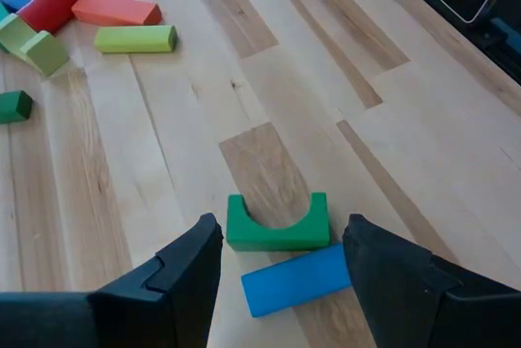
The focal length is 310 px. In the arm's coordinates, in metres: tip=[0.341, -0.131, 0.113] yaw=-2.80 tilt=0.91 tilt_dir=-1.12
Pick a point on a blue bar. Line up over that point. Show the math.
Blue bar: at (297, 278)
Where the gripper would land: (291, 286)
Offset right in the picture ≈ 0.005 m
Offset up in the picture ≈ 0.004 m
Picture right, in the arm's axes = (cos(yaw), sin(yaw)) = (cos(-2.80), sin(-2.80)) = (-0.942, -0.335)
Picture up, in the arm's axes = (-sin(yaw), cos(yaw)) = (0.335, -0.942)
Move = offset right * picture right + offset up * picture up = 0.005 * (-0.942, -0.335) + 0.004 * (0.335, -0.942) = (-0.003, -0.005) m
New position = tip + move = (0.341, -0.131) + (-0.003, -0.005) = (0.338, -0.136) m
Distance to move = sqrt((-0.003)^2 + (-0.005)^2) = 0.006 m
Already lined up (within 0.02 m)? 0.006 < 0.02, so yes
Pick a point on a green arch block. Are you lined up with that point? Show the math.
Green arch block: at (278, 239)
Where the gripper would land: (291, 286)
Offset right in the picture ≈ -0.006 m
Offset up in the picture ≈ 0.023 m
Picture right, in the arm's axes = (cos(yaw), sin(yaw)) = (cos(-2.80), sin(-2.80)) = (-0.942, -0.335)
Picture up, in the arm's axes = (-sin(yaw), cos(yaw)) = (0.335, -0.942)
Move = offset right * picture right + offset up * picture up = -0.006 * (-0.942, -0.335) + 0.023 * (0.335, -0.942) = (0.013, -0.020) m
New position = tip + move = (0.341, -0.131) + (0.013, -0.020) = (0.354, -0.151) m
Distance to move = sqrt(0.013^2 + (-0.020)^2) = 0.024 m
Lined up (within 0.02 m)? 0.024 >= 0.02, so no
